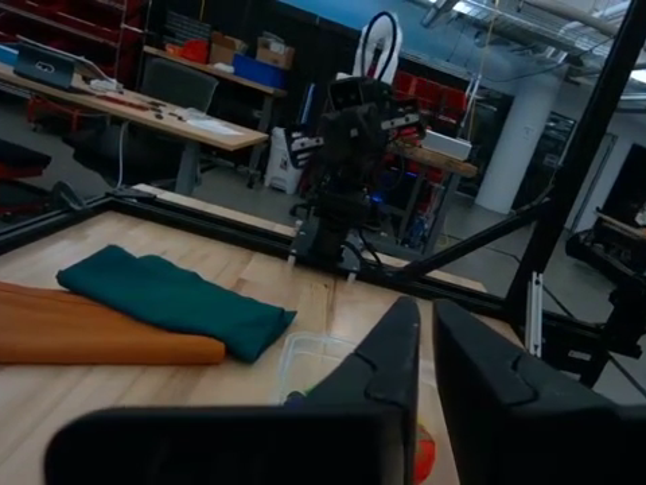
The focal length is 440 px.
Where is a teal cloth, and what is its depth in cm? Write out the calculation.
Location: (160, 294)
Endpoints: (83, 261), (275, 339)
Size in the image = sqrt((275 - 83)^2 + (339 - 261)^2) = 207 px
Actual size ≈ 23.7 cm
Distance = focal length * actual size / size in the image = 440 * 23.7 / 207 = 50.4 cm
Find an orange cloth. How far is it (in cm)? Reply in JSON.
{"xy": [20, 325], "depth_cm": 39.1}
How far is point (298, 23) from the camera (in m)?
4.222
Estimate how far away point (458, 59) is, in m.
5.036
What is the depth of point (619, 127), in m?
5.095
